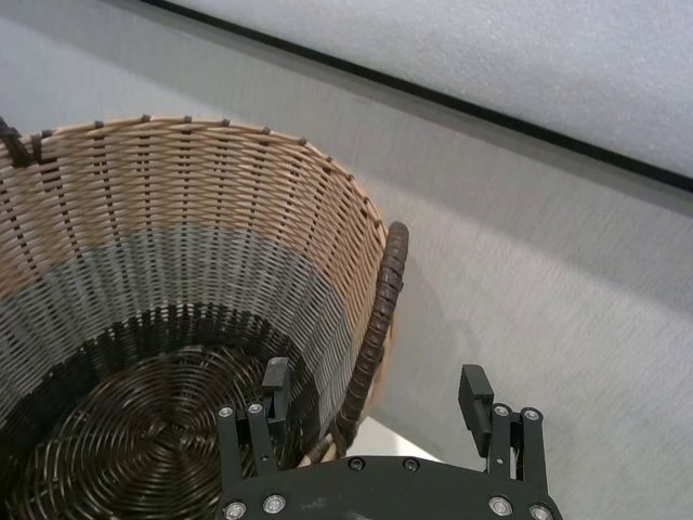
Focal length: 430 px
From the viewpoint of this shot, is pixel (265, 228) under 0.3 m away? (Y/N)
N.
What is the distance between pixel (619, 77) and pixel (31, 213), measured point to point, in meters? Round it.
~0.51 m.
I need to know which is nearer the camera, pixel (102, 442) or pixel (619, 77).
Pixel (619, 77).
How much distance lies between pixel (265, 228) and pixel (392, 380), point to point, in meters? Round it.
~0.35 m.
How far is pixel (31, 213) from me, looking through this camera, in meters? Round it.
~0.37 m.
Pixel (121, 141) is how far from the camera, in meters? Round it.
~0.40 m.
From the camera, how far is pixel (392, 380), in meters? Round it.
~0.70 m.
